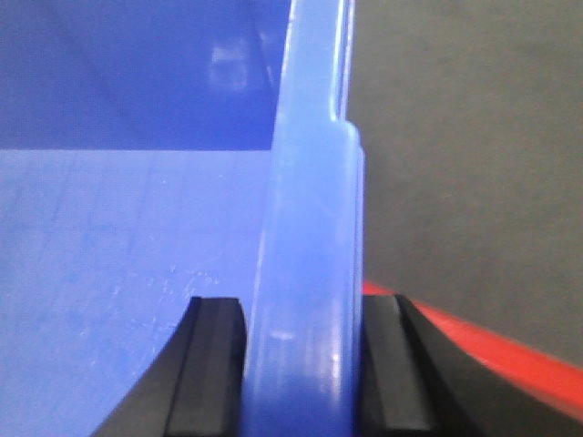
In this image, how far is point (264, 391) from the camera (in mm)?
88

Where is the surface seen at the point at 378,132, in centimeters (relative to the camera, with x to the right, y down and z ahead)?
(11.4, -9.4, 59.1)

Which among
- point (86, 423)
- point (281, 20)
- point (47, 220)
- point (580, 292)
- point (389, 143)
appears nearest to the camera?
point (281, 20)

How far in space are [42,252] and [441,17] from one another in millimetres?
655

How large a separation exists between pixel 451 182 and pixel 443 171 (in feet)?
0.060

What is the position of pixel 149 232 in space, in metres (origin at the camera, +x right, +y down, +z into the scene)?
(-0.093, 0.019, 0.295)

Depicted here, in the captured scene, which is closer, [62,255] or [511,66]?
[62,255]

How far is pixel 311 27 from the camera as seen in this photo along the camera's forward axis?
11.5cm

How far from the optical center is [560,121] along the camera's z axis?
580 millimetres

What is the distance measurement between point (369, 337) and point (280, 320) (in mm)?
19

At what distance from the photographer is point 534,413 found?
0.063m

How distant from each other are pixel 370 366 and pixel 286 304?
22 mm

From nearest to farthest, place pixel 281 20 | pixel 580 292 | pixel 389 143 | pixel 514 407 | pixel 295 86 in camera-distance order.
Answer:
pixel 514 407
pixel 295 86
pixel 281 20
pixel 580 292
pixel 389 143

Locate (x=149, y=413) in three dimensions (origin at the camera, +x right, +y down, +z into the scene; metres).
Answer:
(-0.021, 0.031, 0.067)

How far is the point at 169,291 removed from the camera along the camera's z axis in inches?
10.90

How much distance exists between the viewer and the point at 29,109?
29.2 cm

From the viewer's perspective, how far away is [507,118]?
0.588 meters

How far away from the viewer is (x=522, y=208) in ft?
1.675

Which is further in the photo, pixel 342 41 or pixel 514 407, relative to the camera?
pixel 342 41

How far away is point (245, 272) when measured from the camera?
0.916ft

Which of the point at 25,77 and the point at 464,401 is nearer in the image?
the point at 464,401

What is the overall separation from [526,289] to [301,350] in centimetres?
44.0

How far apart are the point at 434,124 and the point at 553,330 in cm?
28.3
